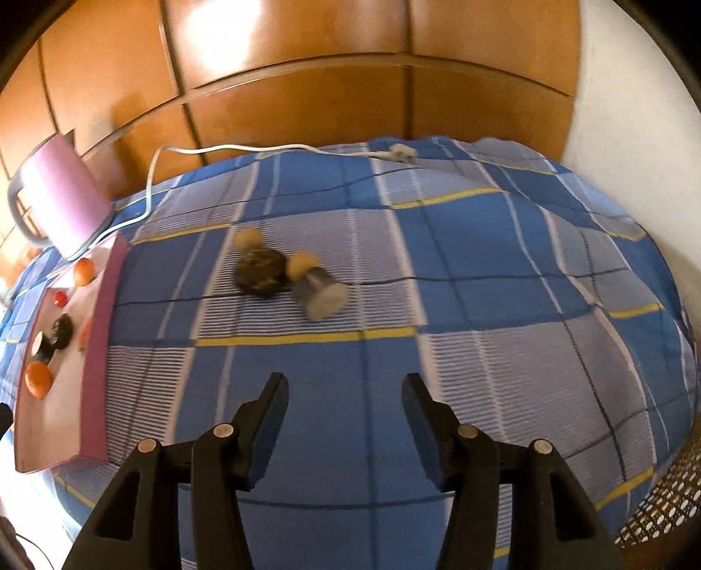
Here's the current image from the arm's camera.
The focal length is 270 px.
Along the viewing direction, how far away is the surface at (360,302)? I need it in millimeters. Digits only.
200
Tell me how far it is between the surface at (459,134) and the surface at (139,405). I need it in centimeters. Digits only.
59.9
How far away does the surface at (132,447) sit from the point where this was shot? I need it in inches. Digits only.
4.6
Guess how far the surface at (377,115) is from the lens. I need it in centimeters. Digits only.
40.6
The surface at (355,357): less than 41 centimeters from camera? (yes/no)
yes
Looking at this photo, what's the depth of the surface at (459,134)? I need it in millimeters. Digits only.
428
